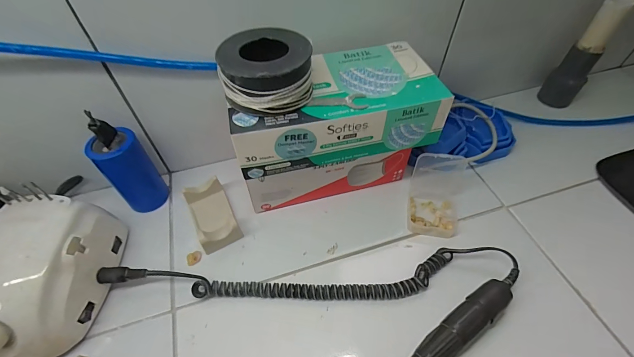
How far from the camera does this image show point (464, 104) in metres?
0.445

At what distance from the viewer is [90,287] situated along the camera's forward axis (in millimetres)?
303

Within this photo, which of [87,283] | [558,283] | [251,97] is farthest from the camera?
[558,283]

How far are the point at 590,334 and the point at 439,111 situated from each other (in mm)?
257

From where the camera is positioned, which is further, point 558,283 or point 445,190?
point 445,190

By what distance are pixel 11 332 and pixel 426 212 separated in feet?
1.382

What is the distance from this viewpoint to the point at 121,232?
1.175ft

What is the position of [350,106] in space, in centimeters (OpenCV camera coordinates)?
(3.2, -6.7, 29.0)

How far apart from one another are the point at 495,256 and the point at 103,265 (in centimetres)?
41.4

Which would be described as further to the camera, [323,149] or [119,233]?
[119,233]

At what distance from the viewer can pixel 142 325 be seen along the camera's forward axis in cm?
32.9

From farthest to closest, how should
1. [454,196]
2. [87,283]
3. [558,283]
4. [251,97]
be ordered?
[454,196] > [558,283] > [87,283] > [251,97]

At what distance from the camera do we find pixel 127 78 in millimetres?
335

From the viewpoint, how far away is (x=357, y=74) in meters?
0.326

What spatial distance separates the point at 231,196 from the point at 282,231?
0.281 ft

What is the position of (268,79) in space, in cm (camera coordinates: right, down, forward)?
(-3.9, -7.9, 25.0)

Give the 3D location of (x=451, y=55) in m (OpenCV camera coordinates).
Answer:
(0.283, -0.258, 0.650)

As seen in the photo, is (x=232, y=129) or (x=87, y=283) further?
(x=87, y=283)

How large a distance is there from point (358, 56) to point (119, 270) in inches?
13.33

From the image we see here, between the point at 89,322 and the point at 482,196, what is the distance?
0.463 meters

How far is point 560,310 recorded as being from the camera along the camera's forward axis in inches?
12.32

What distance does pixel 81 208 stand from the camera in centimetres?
31.6

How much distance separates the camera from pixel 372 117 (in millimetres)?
286
